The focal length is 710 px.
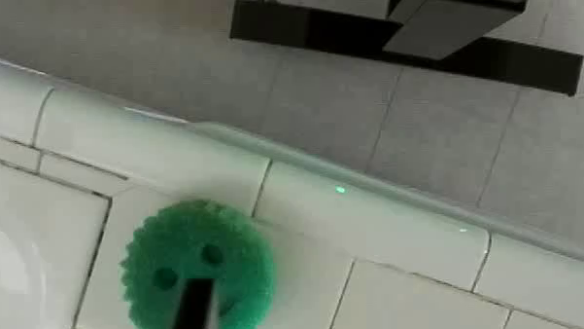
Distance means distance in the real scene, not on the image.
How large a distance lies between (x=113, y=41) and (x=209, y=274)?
986 millimetres

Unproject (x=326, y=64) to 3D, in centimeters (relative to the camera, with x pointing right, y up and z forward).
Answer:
(6.2, 18.3, 134.1)

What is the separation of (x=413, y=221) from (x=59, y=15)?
1.05 metres

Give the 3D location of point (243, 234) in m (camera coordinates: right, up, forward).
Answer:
(-0.031, -0.044, 0.447)

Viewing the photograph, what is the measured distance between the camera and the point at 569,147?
1367mm

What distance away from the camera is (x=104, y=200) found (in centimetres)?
47.6

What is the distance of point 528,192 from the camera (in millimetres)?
1368

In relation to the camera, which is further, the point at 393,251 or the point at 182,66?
the point at 182,66

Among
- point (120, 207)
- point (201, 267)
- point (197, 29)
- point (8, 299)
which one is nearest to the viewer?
point (201, 267)

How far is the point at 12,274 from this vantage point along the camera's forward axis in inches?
26.10

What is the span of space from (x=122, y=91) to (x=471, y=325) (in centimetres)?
99.9

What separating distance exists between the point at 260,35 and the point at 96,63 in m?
0.32

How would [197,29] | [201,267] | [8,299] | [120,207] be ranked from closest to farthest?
[201,267] → [120,207] → [8,299] → [197,29]

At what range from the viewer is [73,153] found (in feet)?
1.56

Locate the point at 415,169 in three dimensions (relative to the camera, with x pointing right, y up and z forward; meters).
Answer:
(0.233, -0.011, 1.357)

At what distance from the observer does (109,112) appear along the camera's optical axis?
47.9 centimetres

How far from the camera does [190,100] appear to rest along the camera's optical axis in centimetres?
134.3

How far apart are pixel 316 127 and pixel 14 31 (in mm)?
592

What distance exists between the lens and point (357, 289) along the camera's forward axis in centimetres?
47.8

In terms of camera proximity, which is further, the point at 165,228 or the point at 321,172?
the point at 321,172

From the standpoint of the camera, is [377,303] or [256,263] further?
[377,303]

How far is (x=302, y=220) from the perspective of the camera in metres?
0.48

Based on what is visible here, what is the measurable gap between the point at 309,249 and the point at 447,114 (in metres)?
0.93
